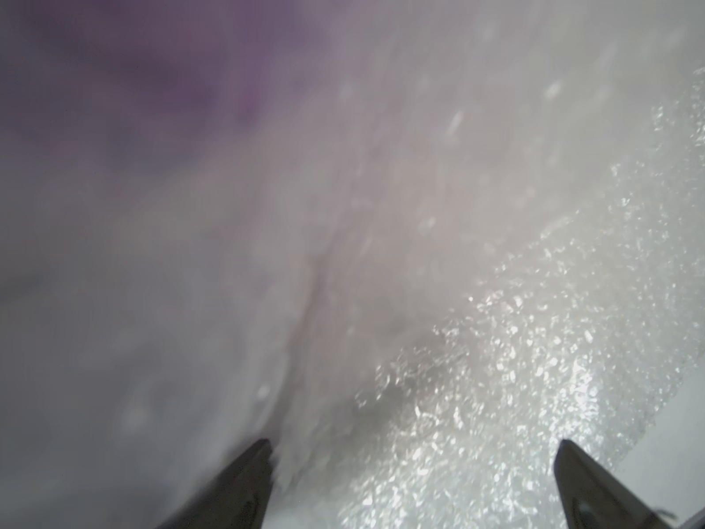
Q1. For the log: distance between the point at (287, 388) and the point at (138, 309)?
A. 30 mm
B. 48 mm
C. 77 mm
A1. B. 48 mm

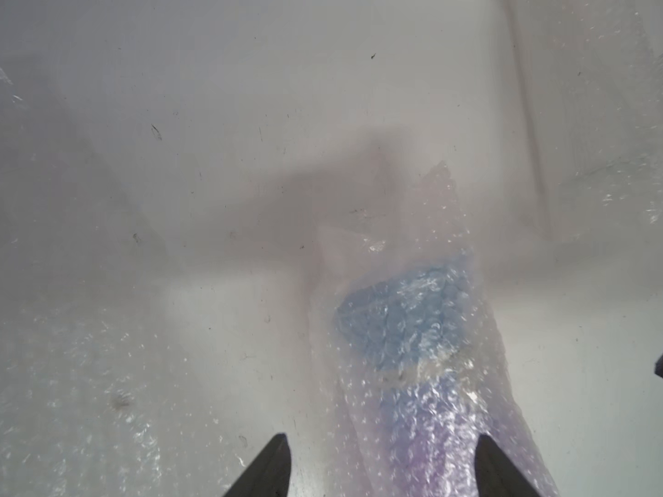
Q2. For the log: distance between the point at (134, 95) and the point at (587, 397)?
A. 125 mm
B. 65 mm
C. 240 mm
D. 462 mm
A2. D. 462 mm

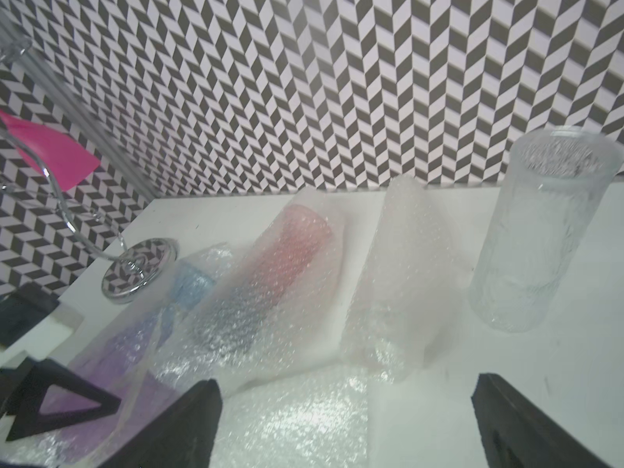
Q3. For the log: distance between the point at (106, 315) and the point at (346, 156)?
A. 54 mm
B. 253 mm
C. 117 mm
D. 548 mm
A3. D. 548 mm

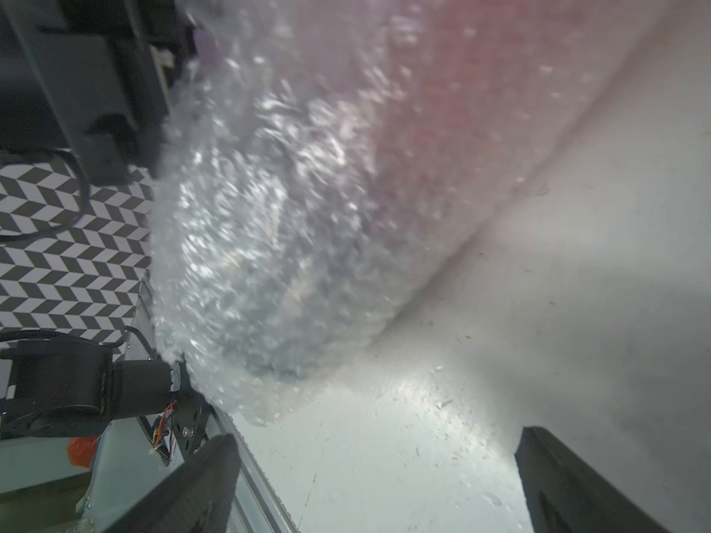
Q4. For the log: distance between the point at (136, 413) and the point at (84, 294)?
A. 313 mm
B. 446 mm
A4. A. 313 mm

